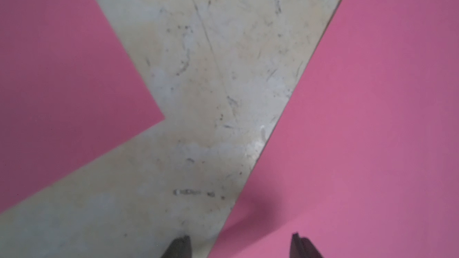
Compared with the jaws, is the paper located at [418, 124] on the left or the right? right
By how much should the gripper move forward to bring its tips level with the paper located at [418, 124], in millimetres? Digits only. 38
